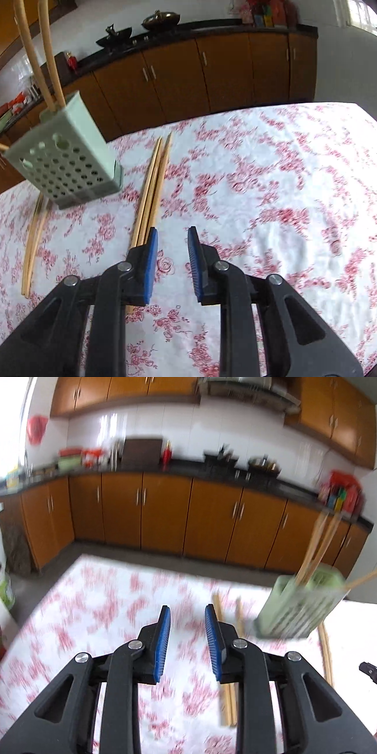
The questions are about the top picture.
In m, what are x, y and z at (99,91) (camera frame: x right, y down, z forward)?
(-0.642, -0.724, 1.060)

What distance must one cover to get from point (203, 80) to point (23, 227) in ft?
4.48

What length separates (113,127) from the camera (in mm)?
1331

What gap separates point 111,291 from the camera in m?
0.06

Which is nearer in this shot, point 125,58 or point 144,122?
point 125,58

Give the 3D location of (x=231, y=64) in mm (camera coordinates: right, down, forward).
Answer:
(343, -926, 1078)

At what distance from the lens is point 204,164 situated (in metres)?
0.25

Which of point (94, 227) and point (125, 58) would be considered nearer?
point (94, 227)

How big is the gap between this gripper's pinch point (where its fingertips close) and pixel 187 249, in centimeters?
5.4

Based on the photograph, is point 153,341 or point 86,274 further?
point 86,274

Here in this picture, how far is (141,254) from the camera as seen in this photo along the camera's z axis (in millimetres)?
90

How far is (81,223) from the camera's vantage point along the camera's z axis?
21.9 centimetres

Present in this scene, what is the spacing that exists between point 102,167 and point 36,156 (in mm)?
93

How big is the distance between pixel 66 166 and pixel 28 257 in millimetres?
179

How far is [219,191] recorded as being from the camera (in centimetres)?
21.5

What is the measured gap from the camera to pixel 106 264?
17.5cm

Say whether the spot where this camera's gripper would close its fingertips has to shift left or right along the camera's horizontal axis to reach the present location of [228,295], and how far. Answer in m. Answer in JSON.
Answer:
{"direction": "right", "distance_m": 0.027}

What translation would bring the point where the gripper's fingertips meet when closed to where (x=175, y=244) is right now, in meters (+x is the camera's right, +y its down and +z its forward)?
(-0.003, 0.022, 0.053)

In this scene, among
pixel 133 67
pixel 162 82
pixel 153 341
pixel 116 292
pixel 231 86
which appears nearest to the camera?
pixel 116 292

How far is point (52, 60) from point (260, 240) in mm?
253

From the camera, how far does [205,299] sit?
0.07m

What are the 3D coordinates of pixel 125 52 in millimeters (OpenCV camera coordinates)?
(-405, -925, 889)

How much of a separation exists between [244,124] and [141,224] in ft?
0.79

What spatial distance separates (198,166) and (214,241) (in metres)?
0.11

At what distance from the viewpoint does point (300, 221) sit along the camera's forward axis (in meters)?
0.17

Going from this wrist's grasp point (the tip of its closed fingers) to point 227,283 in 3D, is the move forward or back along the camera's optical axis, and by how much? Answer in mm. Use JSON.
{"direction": "back", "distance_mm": 61}

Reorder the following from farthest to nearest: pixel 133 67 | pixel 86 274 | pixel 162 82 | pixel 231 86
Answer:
pixel 231 86 > pixel 162 82 > pixel 133 67 > pixel 86 274
